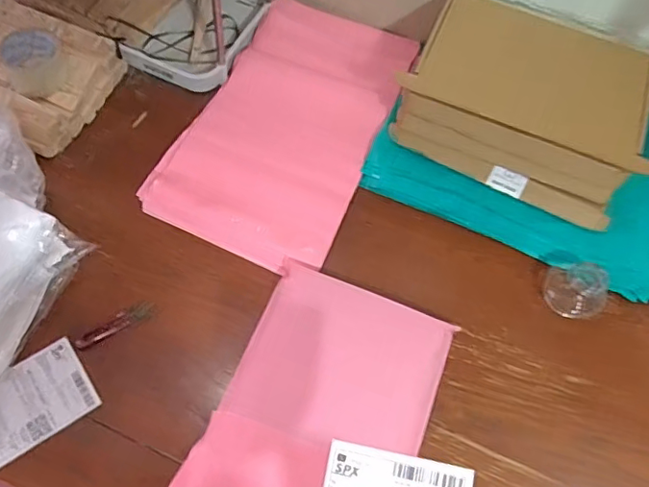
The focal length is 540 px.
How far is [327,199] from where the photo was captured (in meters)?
0.792

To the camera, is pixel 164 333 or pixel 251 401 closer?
pixel 251 401

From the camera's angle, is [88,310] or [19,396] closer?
[19,396]

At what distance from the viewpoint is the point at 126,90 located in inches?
34.04

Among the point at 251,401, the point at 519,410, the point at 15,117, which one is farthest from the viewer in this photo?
the point at 15,117

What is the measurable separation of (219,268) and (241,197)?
112 mm

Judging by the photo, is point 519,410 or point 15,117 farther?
point 15,117

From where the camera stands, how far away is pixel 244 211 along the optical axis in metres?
0.768

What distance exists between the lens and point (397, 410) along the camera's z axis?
0.626 meters

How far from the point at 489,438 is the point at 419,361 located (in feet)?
0.423

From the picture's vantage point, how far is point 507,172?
0.786 metres

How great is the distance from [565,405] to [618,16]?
56.7 cm

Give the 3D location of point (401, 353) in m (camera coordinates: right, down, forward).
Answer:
(0.091, 0.130, 0.647)

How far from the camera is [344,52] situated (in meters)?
0.924

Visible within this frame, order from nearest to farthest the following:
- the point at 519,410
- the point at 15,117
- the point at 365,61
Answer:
1. the point at 519,410
2. the point at 15,117
3. the point at 365,61

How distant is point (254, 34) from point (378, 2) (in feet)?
0.705

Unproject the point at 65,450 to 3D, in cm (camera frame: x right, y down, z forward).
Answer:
(-29.6, 23.8, 60.5)

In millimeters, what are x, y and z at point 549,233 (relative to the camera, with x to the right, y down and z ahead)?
(317, -13, 786)

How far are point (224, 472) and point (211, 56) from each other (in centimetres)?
66.4

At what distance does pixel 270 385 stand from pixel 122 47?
58.9cm

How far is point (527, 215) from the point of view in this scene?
2.611 ft

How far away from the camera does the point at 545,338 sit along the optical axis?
751 millimetres

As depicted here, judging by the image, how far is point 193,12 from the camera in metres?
0.948
